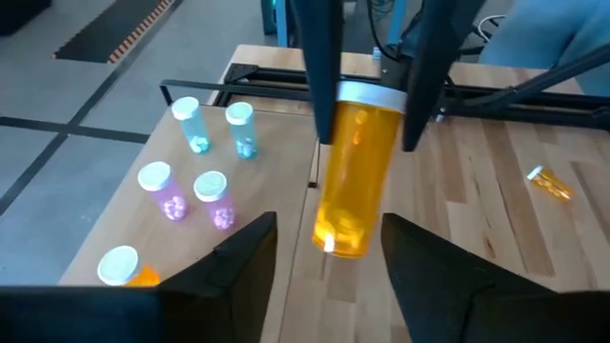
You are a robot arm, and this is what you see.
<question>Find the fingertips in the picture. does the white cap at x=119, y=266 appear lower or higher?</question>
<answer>In the picture, the white cap at x=119, y=266 appears lower than the fingertips.</answer>
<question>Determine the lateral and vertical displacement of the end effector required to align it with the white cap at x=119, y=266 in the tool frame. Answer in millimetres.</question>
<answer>In the gripper's own frame, pointing the fingers straight at the white cap at x=119, y=266 calls for a shift of 138 millimetres to the left and 75 millimetres down.</answer>
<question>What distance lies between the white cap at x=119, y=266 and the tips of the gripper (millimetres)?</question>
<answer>Close to 176 millimetres.</answer>
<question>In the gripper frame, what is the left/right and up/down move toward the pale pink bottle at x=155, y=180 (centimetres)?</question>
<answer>Go 13.6 centimetres to the left and 3.6 centimetres down.</answer>
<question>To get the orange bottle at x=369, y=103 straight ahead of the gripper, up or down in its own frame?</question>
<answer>For pointing at the orange bottle at x=369, y=103, the required vertical shift in the gripper's frame is up.</answer>
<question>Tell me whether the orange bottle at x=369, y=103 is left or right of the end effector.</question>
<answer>Hmm, right.</answer>
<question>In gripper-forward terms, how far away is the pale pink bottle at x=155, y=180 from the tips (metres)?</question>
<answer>It's 0.140 metres.</answer>
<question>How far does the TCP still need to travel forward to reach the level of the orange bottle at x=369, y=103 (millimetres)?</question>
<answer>15 millimetres in the pointing direction.</answer>
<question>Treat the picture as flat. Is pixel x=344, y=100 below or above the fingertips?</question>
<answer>In the picture, pixel x=344, y=100 is above the fingertips.</answer>
